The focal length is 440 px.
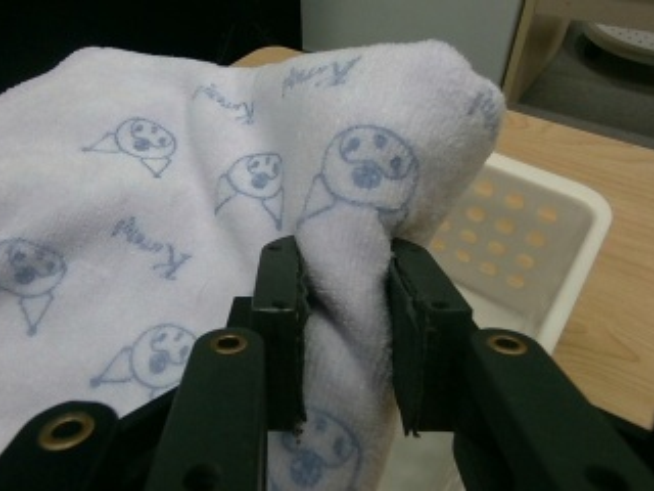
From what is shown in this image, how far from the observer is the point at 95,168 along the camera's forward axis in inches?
4.83

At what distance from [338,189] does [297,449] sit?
0.05 m

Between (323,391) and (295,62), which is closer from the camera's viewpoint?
(323,391)

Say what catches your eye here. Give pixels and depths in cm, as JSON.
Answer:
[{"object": "towel", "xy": [74, 266], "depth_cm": 10.8}]

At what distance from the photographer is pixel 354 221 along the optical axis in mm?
92

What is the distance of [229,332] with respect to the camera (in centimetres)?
7.1

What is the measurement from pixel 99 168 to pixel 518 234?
7.27 inches

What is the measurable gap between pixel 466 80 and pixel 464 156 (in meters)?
0.01

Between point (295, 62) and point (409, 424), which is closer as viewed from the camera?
point (409, 424)

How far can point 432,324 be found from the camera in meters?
0.07

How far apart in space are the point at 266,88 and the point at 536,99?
1.55 metres

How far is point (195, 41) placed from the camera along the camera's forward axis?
1019 mm

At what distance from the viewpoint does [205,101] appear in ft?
0.48

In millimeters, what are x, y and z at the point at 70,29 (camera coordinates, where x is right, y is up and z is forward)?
(-476, 400, 791)

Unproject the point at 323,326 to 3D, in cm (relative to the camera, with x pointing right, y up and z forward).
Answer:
(-0.1, -1.7, 9.3)

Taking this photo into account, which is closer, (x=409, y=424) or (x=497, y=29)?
(x=409, y=424)

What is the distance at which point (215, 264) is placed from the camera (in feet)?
0.35

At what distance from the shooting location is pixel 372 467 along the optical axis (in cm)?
9.0
